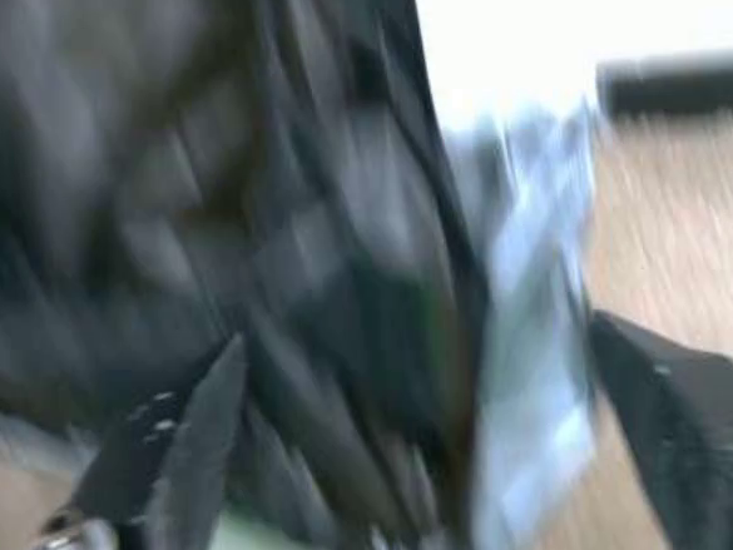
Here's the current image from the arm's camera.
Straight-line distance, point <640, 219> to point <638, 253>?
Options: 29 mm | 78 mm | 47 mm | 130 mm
29 mm
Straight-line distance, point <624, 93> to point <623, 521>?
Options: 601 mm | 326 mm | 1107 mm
326 mm
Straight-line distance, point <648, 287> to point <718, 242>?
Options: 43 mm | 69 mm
69 mm
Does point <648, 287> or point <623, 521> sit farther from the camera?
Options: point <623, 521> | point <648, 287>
point <648, 287>
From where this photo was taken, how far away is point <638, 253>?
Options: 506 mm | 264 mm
506 mm
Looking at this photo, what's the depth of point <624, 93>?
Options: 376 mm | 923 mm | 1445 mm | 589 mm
589 mm
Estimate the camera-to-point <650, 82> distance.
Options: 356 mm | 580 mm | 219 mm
580 mm
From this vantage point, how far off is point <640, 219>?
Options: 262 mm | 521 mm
521 mm
